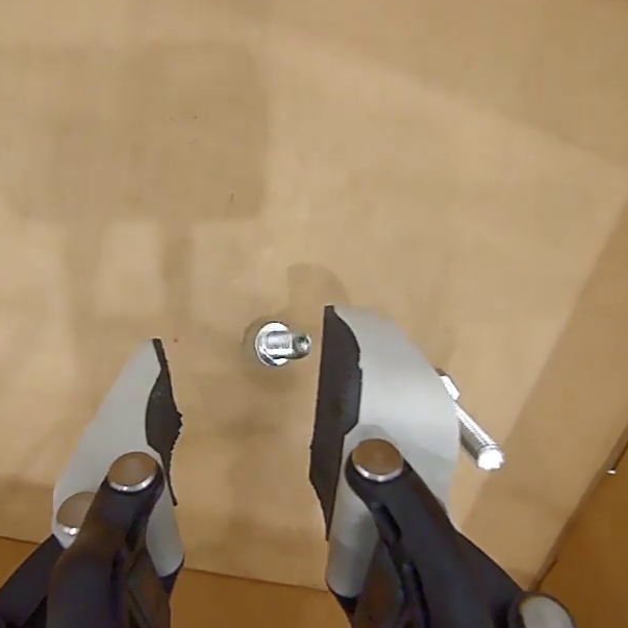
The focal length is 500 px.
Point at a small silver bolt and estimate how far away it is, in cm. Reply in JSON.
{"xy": [276, 345], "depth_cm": 13.9}
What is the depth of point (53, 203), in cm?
12.8
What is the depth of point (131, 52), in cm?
11.7
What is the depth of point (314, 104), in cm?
12.4
